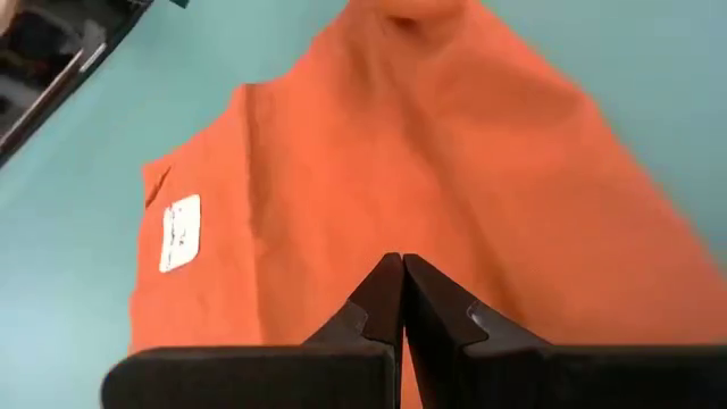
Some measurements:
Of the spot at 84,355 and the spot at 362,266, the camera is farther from the spot at 84,355.
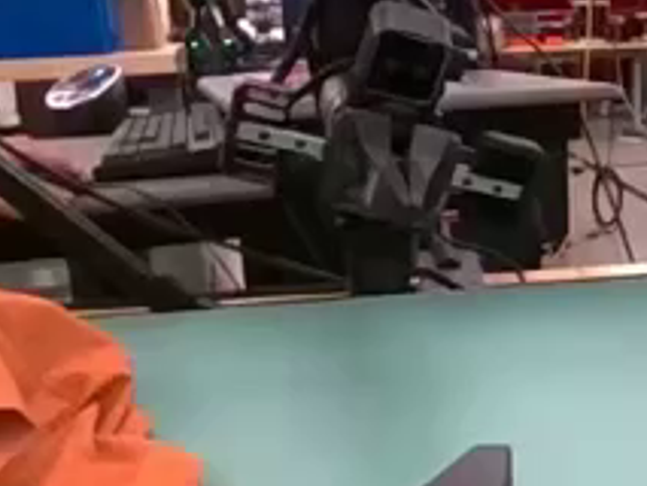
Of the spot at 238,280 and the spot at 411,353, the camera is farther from the spot at 238,280.
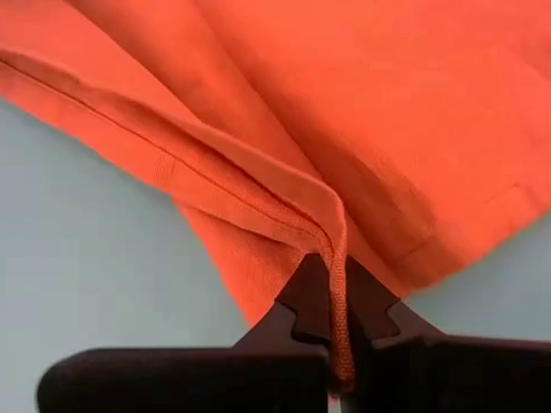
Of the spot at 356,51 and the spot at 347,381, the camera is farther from the spot at 356,51.
